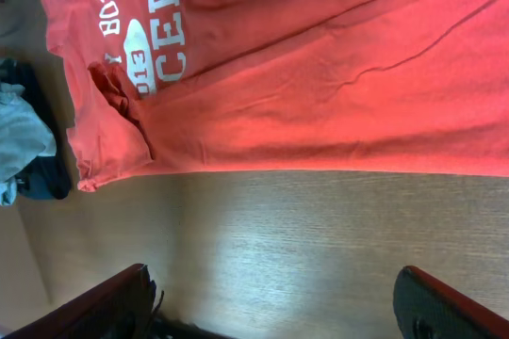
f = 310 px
[request] Looking at the image, how far left or right of the fingertips is the T-shirt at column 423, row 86 (mm)?
[reply] Roughly 103 mm right for the T-shirt.
[request] How much more must the gripper move forward for its fingers to be level with the T-shirt (mm)?
[reply] It's 144 mm.
